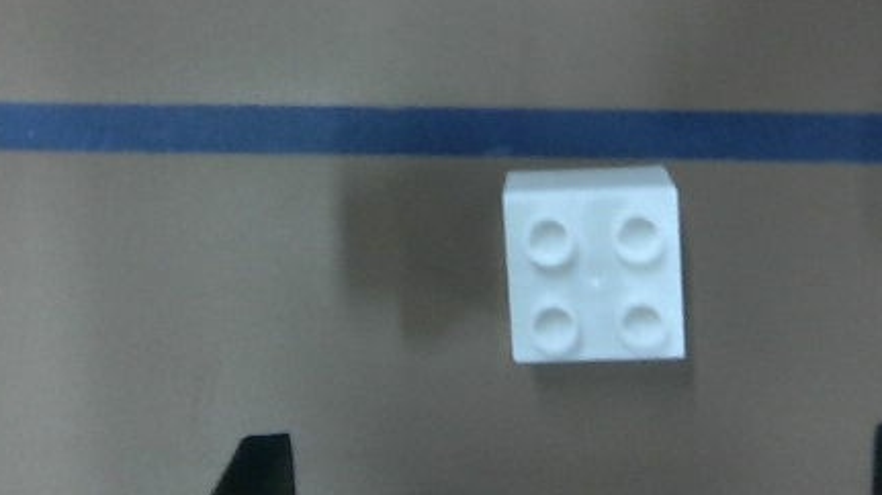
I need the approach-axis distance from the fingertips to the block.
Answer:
Approximately 2.0 cm.
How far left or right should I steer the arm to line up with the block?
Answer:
From here, 0.5 cm to the right.
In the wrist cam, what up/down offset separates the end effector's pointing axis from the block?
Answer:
Target offset 2.1 cm up.
